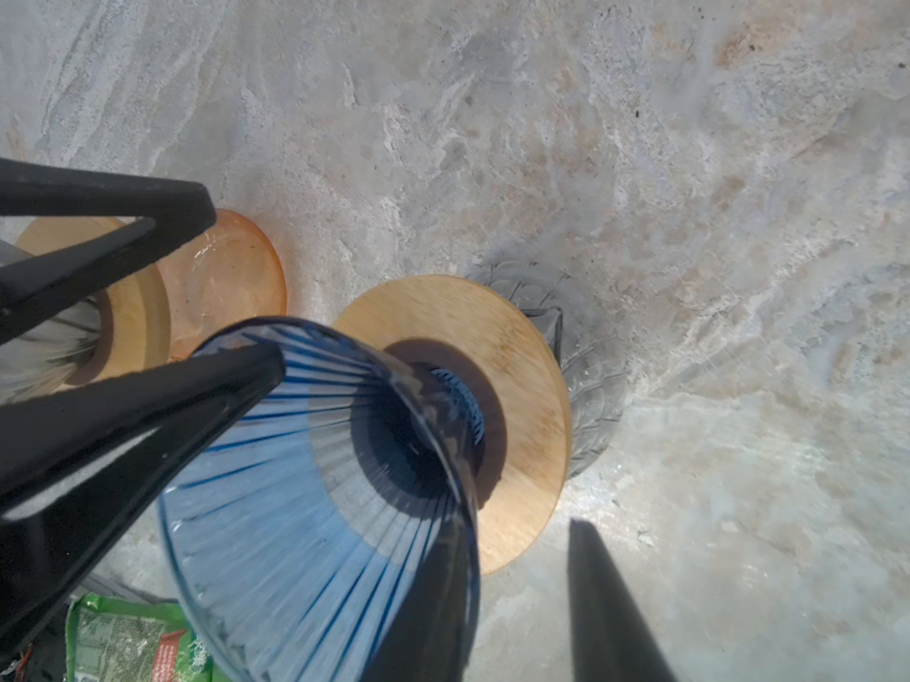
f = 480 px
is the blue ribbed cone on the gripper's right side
No
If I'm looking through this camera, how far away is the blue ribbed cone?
Maybe 6.0 inches.
